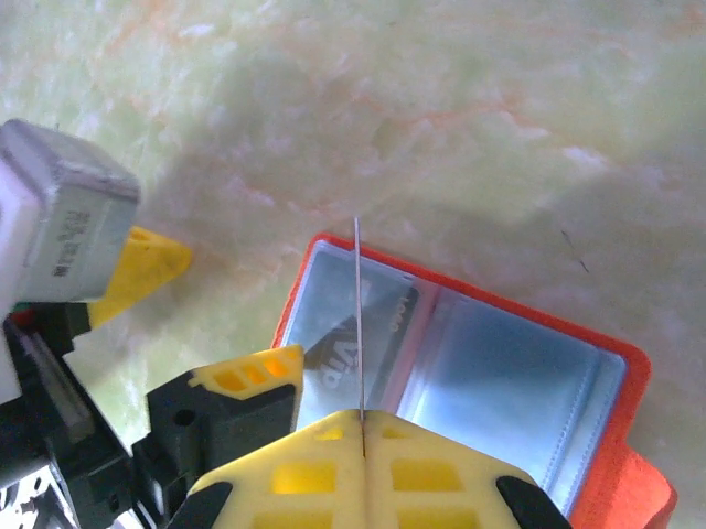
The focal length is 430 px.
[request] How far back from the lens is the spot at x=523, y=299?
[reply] 6.7in
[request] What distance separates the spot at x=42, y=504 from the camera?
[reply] 10.0in
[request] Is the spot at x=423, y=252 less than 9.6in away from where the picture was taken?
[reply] yes
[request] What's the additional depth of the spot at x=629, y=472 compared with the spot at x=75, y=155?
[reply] 0.9in
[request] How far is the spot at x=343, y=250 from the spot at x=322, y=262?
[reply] 0.5in
